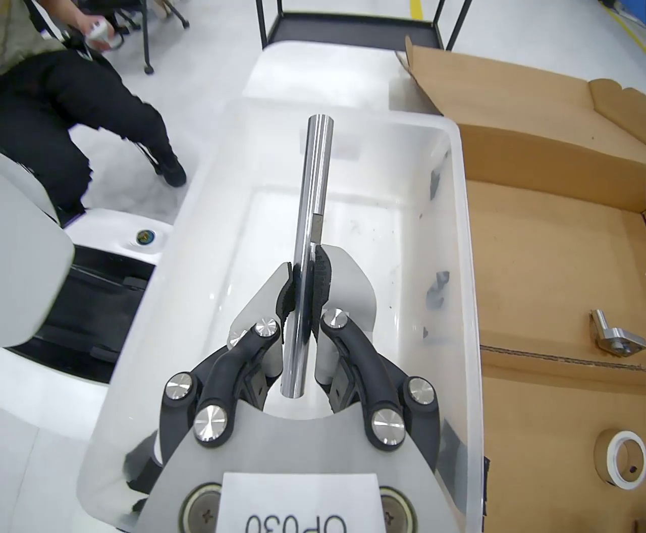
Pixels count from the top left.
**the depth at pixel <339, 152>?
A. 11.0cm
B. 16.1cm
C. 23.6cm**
C.

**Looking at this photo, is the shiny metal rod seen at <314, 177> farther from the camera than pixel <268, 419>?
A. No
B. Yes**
B.

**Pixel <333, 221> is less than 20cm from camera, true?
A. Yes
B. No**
B.

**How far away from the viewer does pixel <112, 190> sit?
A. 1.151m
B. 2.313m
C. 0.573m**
A.

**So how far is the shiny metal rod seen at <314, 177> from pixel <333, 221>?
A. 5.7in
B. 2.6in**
A.

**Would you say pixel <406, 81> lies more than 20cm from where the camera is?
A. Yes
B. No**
A.

